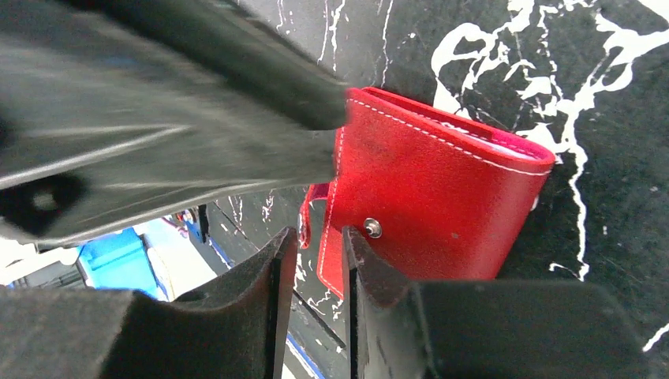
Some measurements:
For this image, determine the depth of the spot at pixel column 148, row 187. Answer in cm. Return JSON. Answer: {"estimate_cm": 8.8}
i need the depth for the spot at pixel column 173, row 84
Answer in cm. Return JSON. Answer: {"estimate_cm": 6.2}
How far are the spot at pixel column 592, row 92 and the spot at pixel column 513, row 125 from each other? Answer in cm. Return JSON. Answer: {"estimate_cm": 2.2}
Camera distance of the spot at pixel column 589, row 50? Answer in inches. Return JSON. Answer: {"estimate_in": 3.5}
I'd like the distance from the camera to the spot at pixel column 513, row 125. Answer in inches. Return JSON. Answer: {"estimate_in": 4.3}
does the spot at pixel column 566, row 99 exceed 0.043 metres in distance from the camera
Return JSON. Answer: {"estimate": true}
